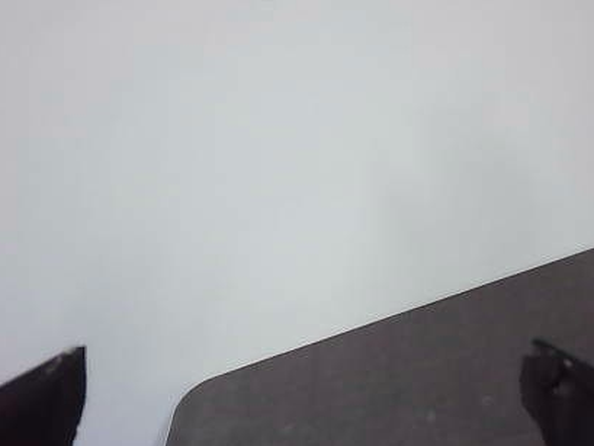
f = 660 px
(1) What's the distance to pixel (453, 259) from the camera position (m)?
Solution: 0.906 m.
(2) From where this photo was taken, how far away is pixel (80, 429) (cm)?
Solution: 104.8 cm.
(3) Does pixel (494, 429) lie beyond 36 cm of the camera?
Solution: Yes.
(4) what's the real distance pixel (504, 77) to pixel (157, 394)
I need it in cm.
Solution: 67.6 cm.
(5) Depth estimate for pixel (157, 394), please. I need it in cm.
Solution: 101.6 cm.
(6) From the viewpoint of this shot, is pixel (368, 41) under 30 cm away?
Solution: No.
